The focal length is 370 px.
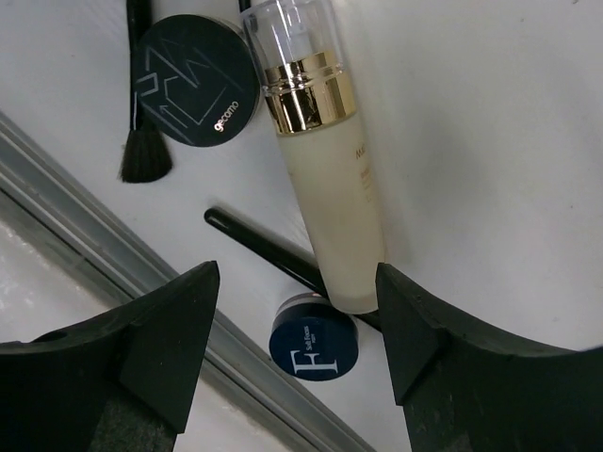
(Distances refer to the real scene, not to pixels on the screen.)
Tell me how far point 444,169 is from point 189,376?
0.562 ft

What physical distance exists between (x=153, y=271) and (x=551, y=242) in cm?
27.7

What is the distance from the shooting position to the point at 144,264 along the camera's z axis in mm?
277

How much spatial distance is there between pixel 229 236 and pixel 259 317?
0.239 feet

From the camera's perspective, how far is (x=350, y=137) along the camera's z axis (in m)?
0.177

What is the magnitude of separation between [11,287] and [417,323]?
0.324 metres

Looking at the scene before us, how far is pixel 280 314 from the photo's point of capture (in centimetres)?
26.2

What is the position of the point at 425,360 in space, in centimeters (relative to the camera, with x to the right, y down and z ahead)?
(2.6, 3.1, 8.4)

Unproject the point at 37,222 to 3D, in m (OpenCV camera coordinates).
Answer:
(-0.204, 0.000, 0.274)

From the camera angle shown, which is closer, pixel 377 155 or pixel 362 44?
pixel 362 44

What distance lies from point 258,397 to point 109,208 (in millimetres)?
212

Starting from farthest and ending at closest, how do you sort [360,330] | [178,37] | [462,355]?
[360,330], [178,37], [462,355]

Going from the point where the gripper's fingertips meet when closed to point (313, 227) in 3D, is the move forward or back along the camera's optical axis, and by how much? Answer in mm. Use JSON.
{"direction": "forward", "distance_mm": 56}

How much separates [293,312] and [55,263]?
184 mm

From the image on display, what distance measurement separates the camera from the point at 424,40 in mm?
184

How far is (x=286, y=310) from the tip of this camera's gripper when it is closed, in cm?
11.8

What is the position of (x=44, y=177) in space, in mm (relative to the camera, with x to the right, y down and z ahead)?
(-185, -32, 255)

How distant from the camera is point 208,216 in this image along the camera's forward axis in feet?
0.767

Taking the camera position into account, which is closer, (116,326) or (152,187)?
(116,326)

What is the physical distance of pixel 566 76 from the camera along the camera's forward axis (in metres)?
0.186

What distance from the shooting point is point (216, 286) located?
0.149 m

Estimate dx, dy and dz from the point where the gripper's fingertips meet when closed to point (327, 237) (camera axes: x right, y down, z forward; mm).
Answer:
(15, -11, 53)

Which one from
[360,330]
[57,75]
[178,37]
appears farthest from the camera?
[360,330]

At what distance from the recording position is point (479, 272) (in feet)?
0.803

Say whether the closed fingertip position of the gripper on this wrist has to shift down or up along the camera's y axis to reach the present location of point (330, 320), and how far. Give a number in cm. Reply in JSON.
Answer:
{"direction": "down", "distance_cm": 4.6}

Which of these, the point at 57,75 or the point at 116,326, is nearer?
the point at 116,326

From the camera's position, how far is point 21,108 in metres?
0.220
